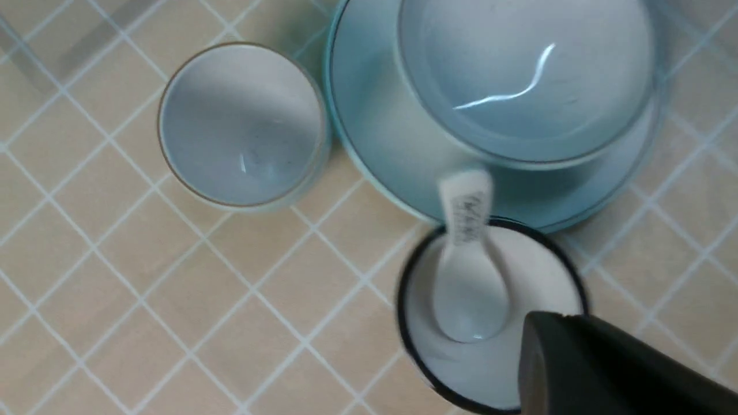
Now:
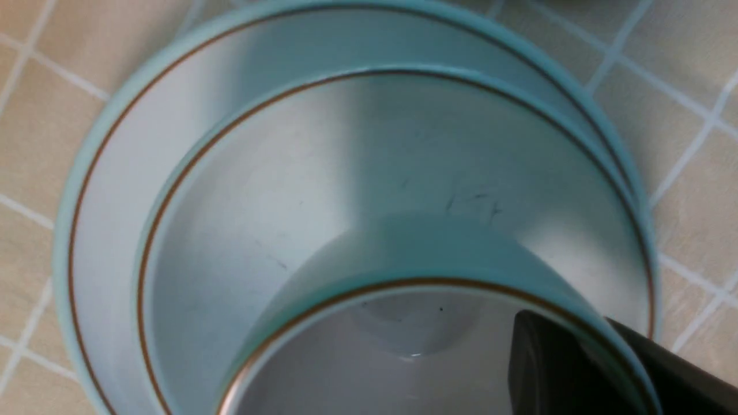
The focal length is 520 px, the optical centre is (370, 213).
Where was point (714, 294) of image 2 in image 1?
[696, 137]
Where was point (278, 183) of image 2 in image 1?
[455, 15]
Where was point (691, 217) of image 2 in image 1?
[686, 88]
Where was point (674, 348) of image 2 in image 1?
[669, 165]
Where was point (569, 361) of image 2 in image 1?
on the gripper
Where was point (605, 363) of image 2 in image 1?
on the gripper
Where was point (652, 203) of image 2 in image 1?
[664, 74]
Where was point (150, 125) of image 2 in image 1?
out of view
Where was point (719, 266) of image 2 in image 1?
[701, 121]
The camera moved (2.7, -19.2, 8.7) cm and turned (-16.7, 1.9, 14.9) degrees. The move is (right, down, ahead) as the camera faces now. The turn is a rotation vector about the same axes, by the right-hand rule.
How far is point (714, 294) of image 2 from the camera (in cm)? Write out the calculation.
Match in image 1: (696, 137)
Lens distortion: small
With the camera's turn undone = (696, 137) rotated by (16.7, -1.9, -14.9) degrees = (655, -116)
Disparity in y = -116 − 294 = -410 px
Pixels from centre = -116 − 213 = -329 px
Depth = (focal length × move down − pixels from centre × move ahead) / disparity = (520 × (-19.2) − (-329) × 8.7) / (-410) = (-9984 − (-2862.3)) / (-410) = -7121.7 / (-410) = 17.4 cm
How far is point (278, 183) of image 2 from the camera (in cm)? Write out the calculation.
Match in image 1: (455, 15)
Lens distortion: small
With the camera's turn undone = (455, 15) rotated by (16.7, -1.9, -14.9) degrees = (366, -201)
Disparity in y = -201 − 183 = -384 px
Pixels from centre = -201 − 213 = -414 px
Depth = (focal length × move down − pixels from centre × move ahead) / disparity = (520 × (-19.2) − (-414) × 8.7) / (-384) = (-9984 − (-3601.8)) / (-384) = -6382.2 / (-384) = 16.6 cm
